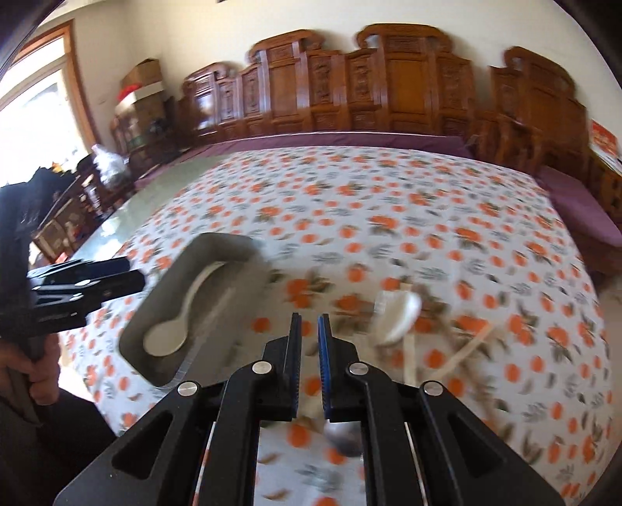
### Between the white spoon at (400, 315) and the metal spoon bowl at (346, 436), which is further from where the shot was taken? Tell me briefly.
Probably the white spoon.

### Of the spot at pixel (378, 345) and the spot at pixel (359, 269), which sits deeper in the scene? Tell me briefly.
That's the spot at pixel (359, 269).

### Looking at this photo, what's the depth of the spot at pixel (291, 122)? [millimetres] Tell me briefly.
Approximately 1251 mm.

### Checking: how far is the tray at (218, 243) from my camera right now? [millimetres] Tell me briefly.
Somewhere near 325 mm.

### What is the distance between the camera and the spot at pixel (433, 99)? [millimetres] Tell me briefly.
It's about 866 mm away.

